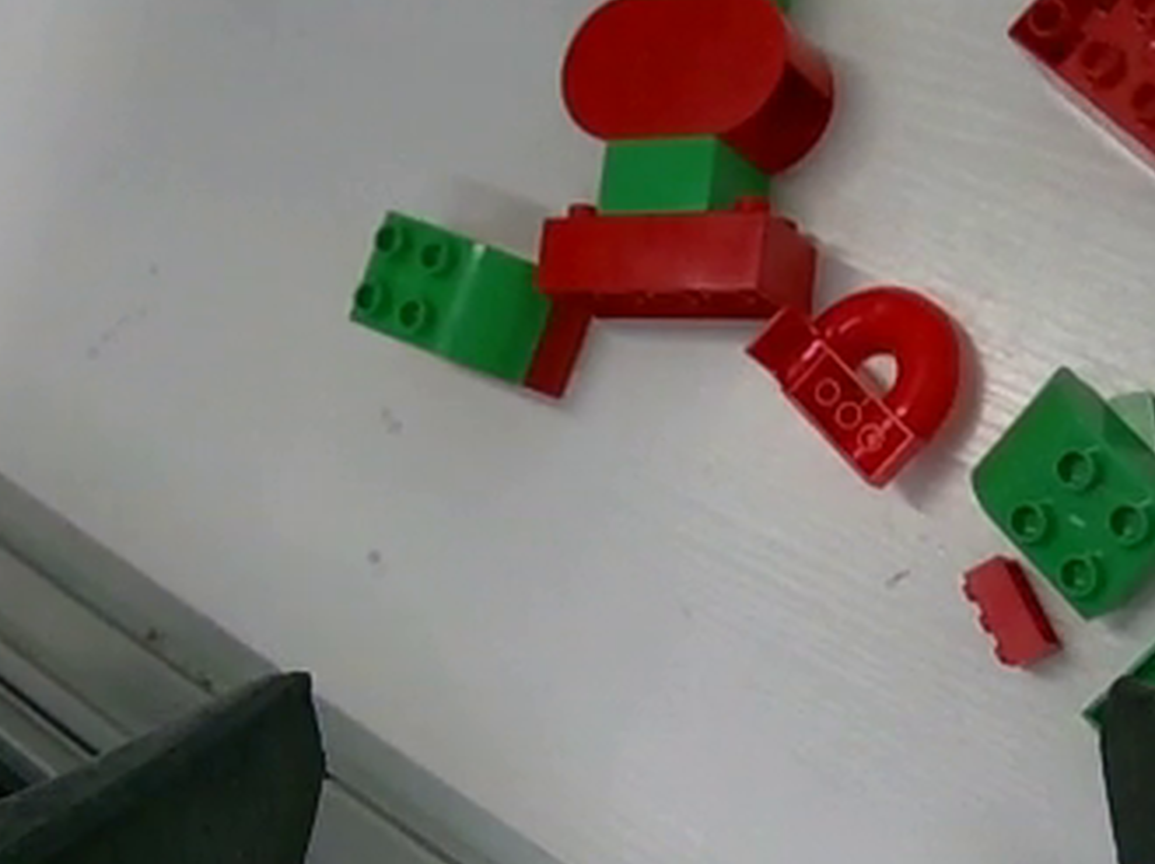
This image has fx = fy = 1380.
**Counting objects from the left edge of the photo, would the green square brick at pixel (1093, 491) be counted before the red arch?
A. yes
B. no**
B.

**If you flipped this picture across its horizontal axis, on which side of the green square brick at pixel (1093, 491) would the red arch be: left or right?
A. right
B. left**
B.

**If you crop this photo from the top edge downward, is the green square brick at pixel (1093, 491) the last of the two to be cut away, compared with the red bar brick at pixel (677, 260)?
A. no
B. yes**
B.

